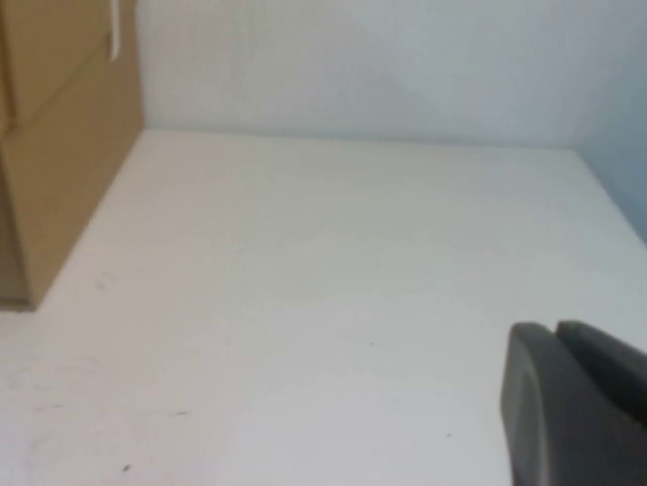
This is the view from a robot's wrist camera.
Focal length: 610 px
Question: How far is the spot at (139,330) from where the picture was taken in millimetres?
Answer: around 456 millimeters

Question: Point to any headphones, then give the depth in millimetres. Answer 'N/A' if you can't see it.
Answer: N/A

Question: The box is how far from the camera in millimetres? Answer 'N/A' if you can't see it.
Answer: around 495 millimeters

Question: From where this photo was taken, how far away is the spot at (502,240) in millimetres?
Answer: around 580 millimeters

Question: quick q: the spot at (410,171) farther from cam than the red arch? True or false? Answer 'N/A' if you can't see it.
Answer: N/A

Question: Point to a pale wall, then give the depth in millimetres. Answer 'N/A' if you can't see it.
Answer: (354,61), 715 millimeters

